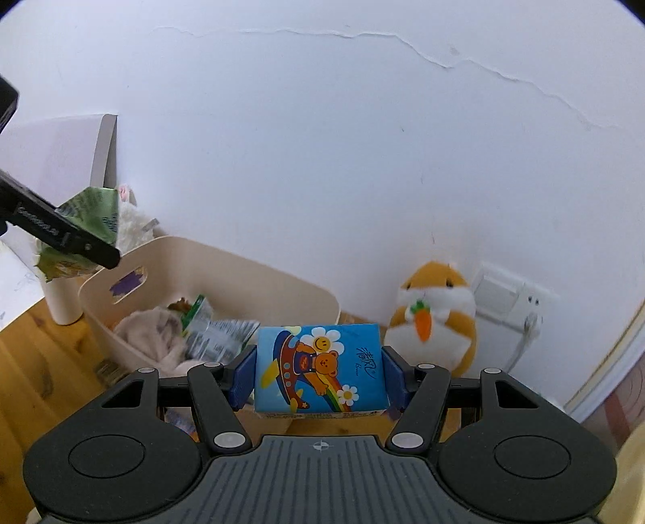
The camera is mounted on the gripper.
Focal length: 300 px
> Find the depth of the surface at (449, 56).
~0.291m.
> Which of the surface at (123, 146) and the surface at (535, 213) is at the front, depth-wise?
The surface at (535, 213).
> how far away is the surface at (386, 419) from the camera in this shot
~0.358m.
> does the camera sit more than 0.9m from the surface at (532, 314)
Nope.
